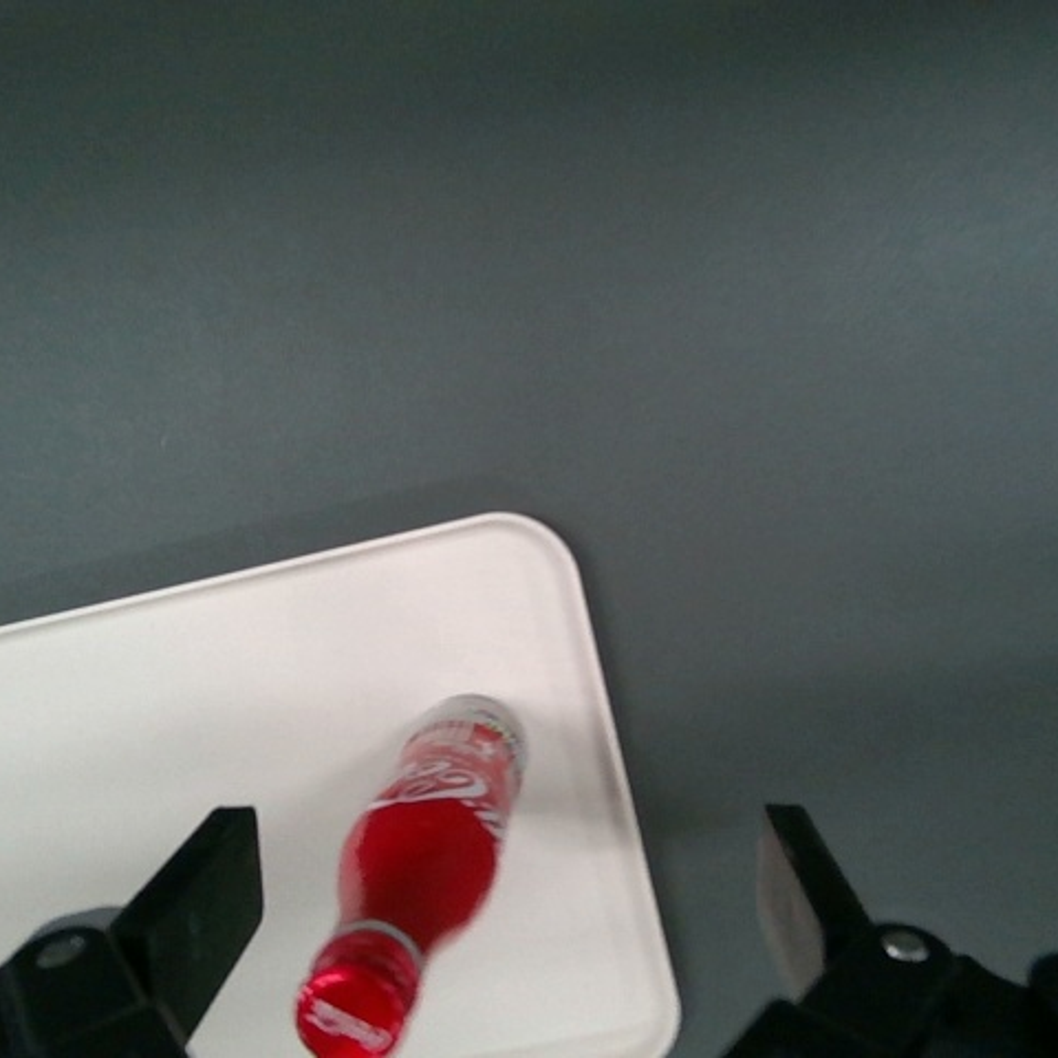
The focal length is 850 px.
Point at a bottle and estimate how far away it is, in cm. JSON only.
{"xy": [415, 849], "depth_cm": 23.4}
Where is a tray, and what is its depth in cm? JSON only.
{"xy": [104, 728], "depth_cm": 38.6}
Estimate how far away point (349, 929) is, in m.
0.20
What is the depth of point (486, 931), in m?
0.39
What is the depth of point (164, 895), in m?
0.11
